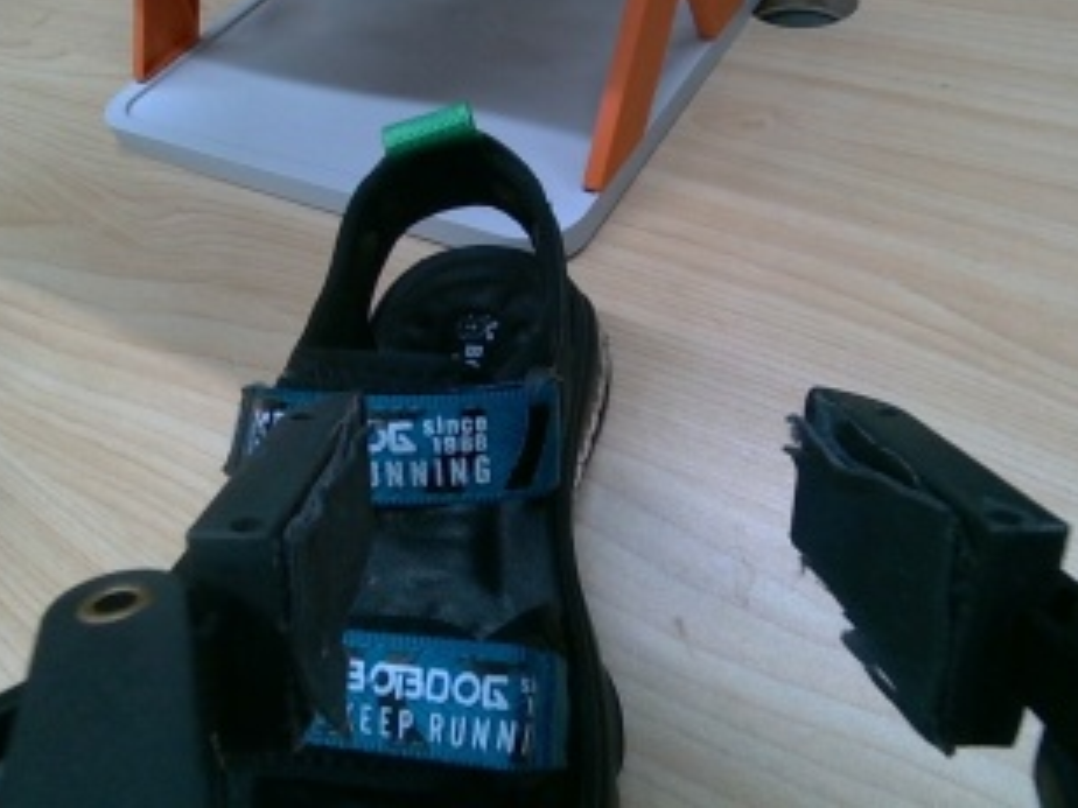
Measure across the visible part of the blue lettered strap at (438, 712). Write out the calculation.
Physical span ≈ 1.8 cm
Edge pixels: (434, 759), (446, 641)
Apparent span = √((446 - 434)² + (759 - 641)²) = 119 px
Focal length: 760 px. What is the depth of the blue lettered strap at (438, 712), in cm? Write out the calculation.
Distance = focal length × physical span / apparent span = 760 × 1.8 / 119 = 11.5 cm
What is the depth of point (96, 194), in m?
0.33
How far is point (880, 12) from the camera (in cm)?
33.6
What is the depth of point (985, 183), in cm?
26.4
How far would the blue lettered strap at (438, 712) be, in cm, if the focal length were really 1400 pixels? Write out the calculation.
Distance = focal length × physical span / apparent span = 1400 × 1.8 / 119 = 21.2 cm
